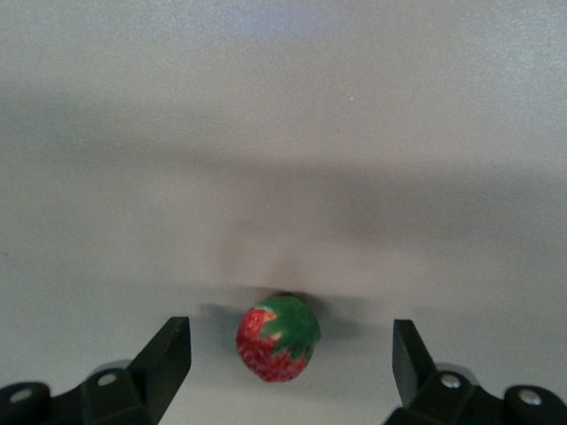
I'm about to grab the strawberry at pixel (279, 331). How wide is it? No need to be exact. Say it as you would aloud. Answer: three centimetres
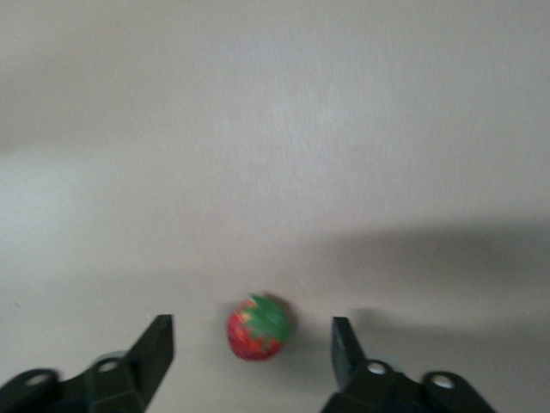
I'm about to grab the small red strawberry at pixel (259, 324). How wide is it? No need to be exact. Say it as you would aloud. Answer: four centimetres
